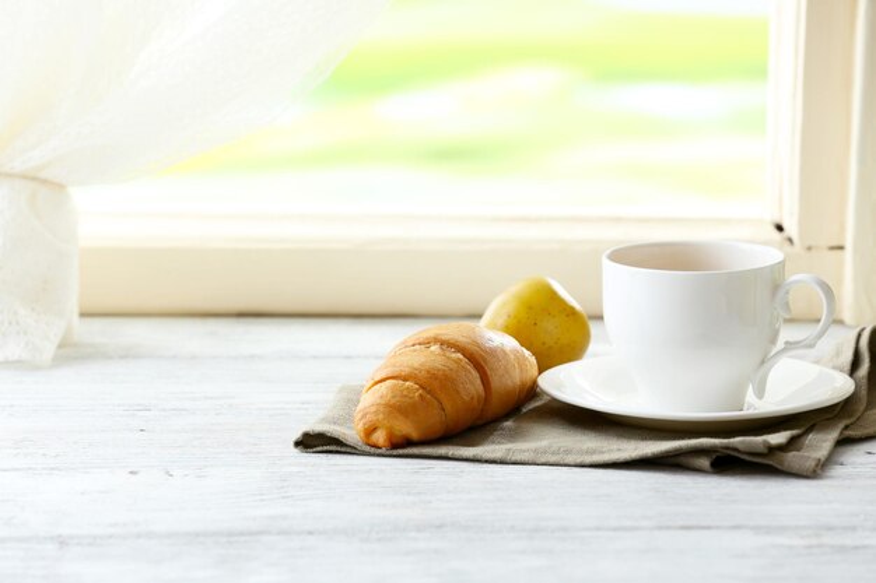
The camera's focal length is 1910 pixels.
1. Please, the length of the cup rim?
86 mm
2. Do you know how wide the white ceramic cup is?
104 mm
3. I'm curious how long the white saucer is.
149 mm
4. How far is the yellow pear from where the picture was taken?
1001 mm
